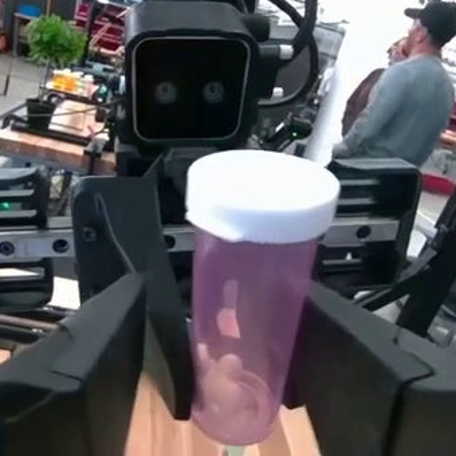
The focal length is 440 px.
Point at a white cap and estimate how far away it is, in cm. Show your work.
Position in the image: (260, 212)
Edge pixels: (186, 194), (336, 199)
Size in the image = sqrt((336 - 186)^2 + (199 - 194)^2) = 150 px
Physical size: about 2.8 cm
Distance from the camera = focal length * physical size / size in the image = 440 * 2.8 / 150 = 8.2 cm
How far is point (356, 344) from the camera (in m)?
0.07
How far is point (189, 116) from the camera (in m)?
0.19
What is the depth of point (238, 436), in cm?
10.2
